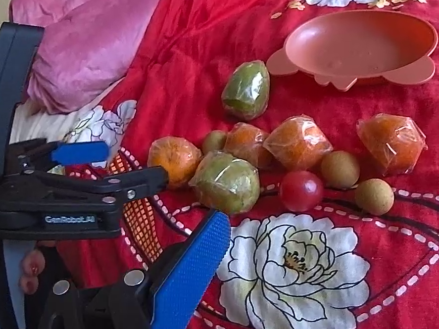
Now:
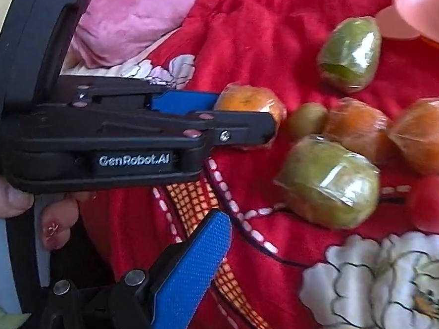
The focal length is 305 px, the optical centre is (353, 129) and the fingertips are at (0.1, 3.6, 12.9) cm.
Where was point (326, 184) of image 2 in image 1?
[218, 179]
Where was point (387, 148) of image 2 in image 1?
[266, 155]
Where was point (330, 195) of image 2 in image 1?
[221, 187]
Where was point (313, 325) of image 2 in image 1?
[218, 283]
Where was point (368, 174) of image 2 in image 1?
[249, 173]
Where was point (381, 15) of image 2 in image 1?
[272, 57]
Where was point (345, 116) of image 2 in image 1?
[236, 135]
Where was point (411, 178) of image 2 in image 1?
[283, 175]
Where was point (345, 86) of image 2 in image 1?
[243, 115]
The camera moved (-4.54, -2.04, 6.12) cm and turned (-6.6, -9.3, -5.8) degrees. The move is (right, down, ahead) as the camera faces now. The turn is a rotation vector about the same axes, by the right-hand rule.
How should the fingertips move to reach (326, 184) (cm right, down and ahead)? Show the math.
In image 1: (218, 179)
Lens distortion: too large to triangulate
Depth by eye ~ 13.2 cm
Right of the camera = (x - centre x) * depth / focal length = (326 - 353) * 13.2 / 305 = -1.2 cm
Down from the camera = (y - centre y) * depth / focal length = (184 - 129) * 13.2 / 305 = 2.4 cm
Offset = (right, down, depth) - fingertips = (-1.2, 2.4, 13.2) - (0.1, 3.6, 12.9) = (-1.3, -1.2, 0.3) cm
Would the fingertips close on that exact spot? maybe
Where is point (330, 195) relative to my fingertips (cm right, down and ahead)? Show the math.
In image 1: (221, 187)
Lens distortion: noticeable, but triangulation still works here
With the camera's turn undone = (221, 187) rotated by (6.6, 9.3, 5.8) degrees = (275, 139)
Disparity in y = 139 - 195 = -56 px
Pixels from centre = 139 - 129 = 10 px
Depth = (focal length * move down - pixels from centre * move ahead) / disparity = (305 * (-2.04) - 10 * 6.12) / (-56) = (-622.2 - 61.2) / (-56) = -683.4 / (-56) = 12.2 cm
Right of the camera = (x - centre x) * depth / focal length = (330 - 353) * 12.2 / 305 = -0.9 cm
Down from the camera = (y - centre y) * depth / focal length = (195 - 129) * 12.2 / 305 = 2.6 cm
Offset = (right, down, depth) - fingertips = (-0.9, 2.6, 12.2) - (0.1, 3.6, 12.9) = (-1.0, -1.0, -0.7) cm
Would the fingertips close on that exact spot? maybe
